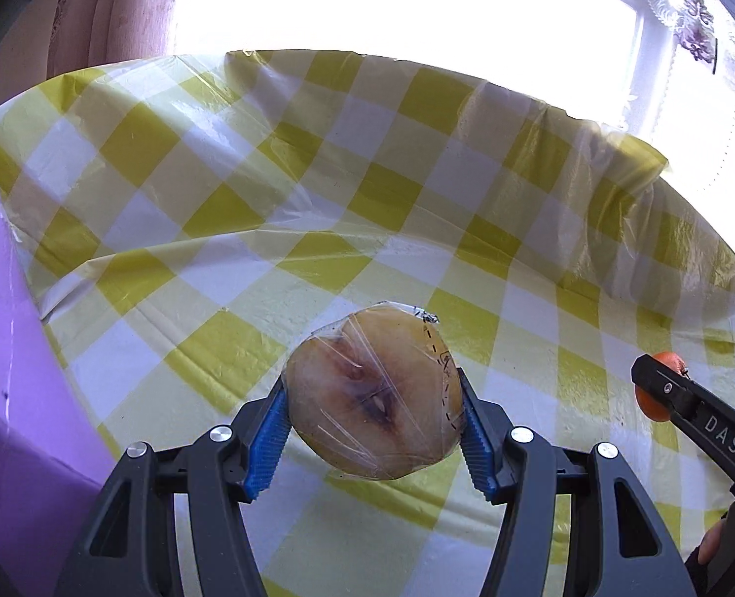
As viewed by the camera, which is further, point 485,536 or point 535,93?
point 535,93

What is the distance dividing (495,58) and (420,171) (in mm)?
175

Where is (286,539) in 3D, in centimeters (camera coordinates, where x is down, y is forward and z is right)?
(10.4, 9.7, -3.6)

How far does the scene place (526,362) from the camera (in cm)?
19.6

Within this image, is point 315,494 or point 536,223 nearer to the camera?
point 315,494

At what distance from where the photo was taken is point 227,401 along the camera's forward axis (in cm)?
14.2

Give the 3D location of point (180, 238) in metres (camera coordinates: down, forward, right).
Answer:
(-0.053, 0.229, -0.166)

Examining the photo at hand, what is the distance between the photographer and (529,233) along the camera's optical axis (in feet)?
0.88

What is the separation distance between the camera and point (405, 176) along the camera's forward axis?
0.28 meters

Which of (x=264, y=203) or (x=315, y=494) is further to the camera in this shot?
(x=264, y=203)

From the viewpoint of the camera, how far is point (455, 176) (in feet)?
0.86

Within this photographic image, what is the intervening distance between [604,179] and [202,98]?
0.41 m

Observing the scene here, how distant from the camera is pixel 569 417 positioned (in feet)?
0.53

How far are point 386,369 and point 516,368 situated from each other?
0.448ft

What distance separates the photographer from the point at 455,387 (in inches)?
3.75

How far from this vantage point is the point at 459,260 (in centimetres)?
27.6

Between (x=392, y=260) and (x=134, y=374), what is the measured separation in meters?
0.21

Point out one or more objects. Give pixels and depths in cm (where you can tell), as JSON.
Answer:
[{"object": "yellow-and-white checked tablecloth", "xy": [323, 194], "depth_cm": 28.8}, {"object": "tangerine", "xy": [655, 407]}]
